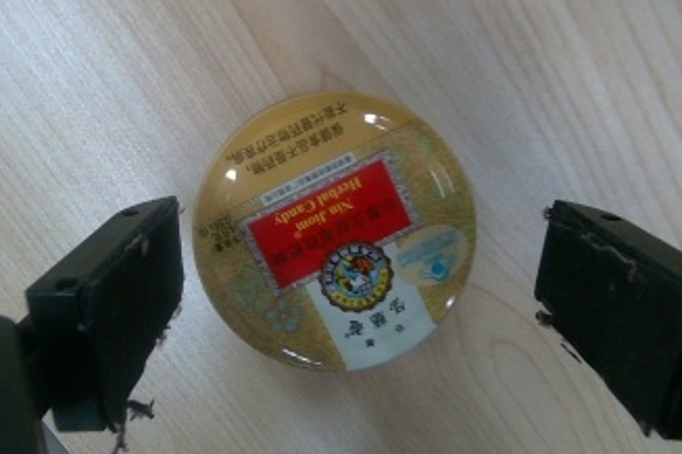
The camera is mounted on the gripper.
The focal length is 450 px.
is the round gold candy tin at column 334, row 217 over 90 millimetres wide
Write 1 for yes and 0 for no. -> 0
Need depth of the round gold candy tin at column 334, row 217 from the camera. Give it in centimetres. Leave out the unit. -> 11.1
